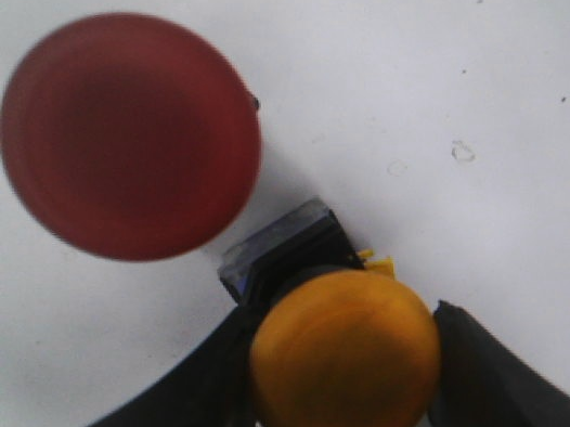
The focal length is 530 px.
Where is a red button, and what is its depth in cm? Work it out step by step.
Pixel: (131, 134)
Edges: (130, 14), (130, 259)
Size in the image = 259 - 14 = 245 px
True size: about 3.8 cm
Distance = focal length * true size / size in the image = 530 * 3.8 / 245 = 8.2 cm
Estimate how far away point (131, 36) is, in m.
0.08
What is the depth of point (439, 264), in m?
0.18
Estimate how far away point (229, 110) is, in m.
0.08
